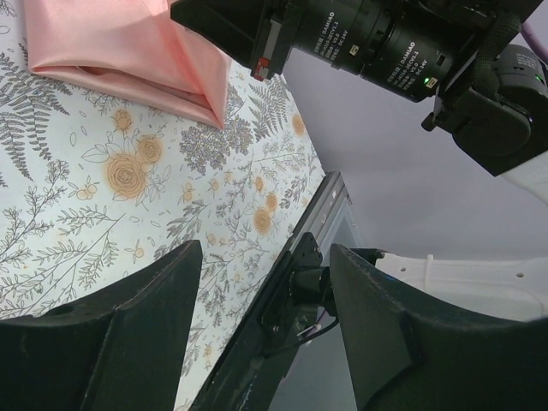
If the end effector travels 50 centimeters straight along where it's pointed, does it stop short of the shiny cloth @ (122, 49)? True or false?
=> false
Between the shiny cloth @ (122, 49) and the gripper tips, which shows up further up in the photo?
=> The shiny cloth @ (122, 49) is further up in the photo.
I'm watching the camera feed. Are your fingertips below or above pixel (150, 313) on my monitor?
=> The fingertips appear above pixel (150, 313) in the shot.
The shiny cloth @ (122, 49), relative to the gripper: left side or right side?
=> Left, no doubt.
